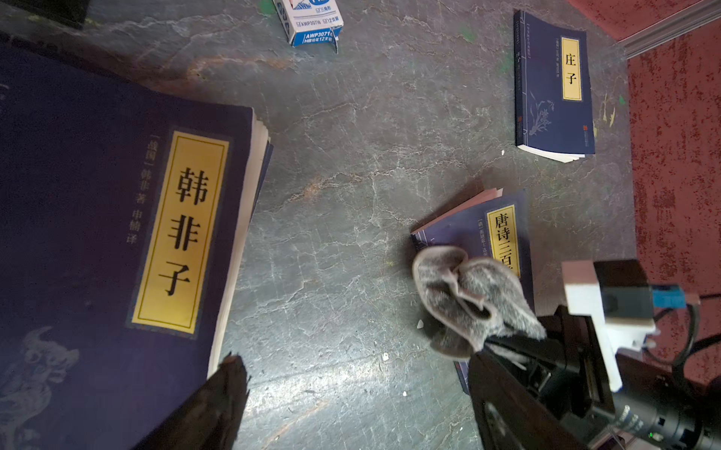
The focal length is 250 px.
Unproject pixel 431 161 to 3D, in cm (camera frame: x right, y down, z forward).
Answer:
(8.2, -6.4, 28.0)

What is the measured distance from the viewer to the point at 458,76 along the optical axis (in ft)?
1.004

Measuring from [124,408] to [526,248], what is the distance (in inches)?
14.64

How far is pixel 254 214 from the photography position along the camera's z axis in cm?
19.4

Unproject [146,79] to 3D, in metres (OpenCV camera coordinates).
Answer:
(-0.140, -0.089, 0.168)

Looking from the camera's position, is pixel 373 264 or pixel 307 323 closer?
pixel 307 323

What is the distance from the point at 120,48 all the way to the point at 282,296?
0.188 metres

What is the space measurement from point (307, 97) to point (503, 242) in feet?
0.845

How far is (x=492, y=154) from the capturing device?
331 mm

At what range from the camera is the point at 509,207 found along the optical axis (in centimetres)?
29.4

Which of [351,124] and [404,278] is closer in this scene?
[351,124]

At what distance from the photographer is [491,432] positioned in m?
0.082

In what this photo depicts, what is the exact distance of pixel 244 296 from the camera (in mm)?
188

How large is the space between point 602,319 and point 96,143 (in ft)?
1.088

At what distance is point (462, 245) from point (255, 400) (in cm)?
23.5

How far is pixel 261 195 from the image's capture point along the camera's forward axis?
0.647 ft

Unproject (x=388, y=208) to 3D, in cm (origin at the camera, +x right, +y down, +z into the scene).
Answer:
(3.1, -1.4, 25.1)

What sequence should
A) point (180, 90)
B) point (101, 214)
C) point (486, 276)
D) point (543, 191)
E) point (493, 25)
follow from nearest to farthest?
1. point (101, 214)
2. point (180, 90)
3. point (486, 276)
4. point (493, 25)
5. point (543, 191)

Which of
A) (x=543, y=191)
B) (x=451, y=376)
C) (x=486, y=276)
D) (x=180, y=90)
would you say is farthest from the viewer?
(x=543, y=191)

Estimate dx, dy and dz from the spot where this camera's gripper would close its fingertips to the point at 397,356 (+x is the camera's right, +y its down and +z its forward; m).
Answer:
(0.039, 0.072, 0.153)

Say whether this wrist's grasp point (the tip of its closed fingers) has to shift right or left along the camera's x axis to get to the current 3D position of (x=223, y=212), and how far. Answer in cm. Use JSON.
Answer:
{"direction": "left", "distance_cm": 7.0}

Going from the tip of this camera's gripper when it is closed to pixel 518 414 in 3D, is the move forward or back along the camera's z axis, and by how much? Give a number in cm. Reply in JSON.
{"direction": "back", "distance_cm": 2.8}

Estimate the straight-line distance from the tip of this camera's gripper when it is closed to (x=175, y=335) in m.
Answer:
0.099

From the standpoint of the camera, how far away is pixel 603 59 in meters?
0.506

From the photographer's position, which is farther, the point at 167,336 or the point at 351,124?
the point at 351,124

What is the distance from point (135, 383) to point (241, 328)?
67 mm

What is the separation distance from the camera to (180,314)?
0.129 m
